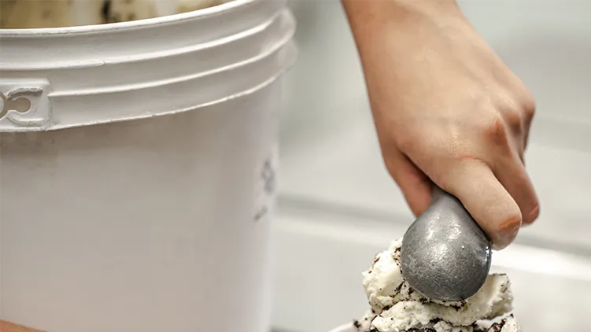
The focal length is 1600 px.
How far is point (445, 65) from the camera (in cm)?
81.4
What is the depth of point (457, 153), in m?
0.774
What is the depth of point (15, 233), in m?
0.765
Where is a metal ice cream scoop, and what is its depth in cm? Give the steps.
Pixel: (445, 251)
Endpoints: (438, 188), (450, 300)
Span in pixels = sqrt((450 - 438)^2 + (300 - 188)^2) = 113 px
Real span: about 5.1 cm
Distance from the camera = focal length * real span / span in pixels = 1600 * 5.1 / 113 = 72.2 cm
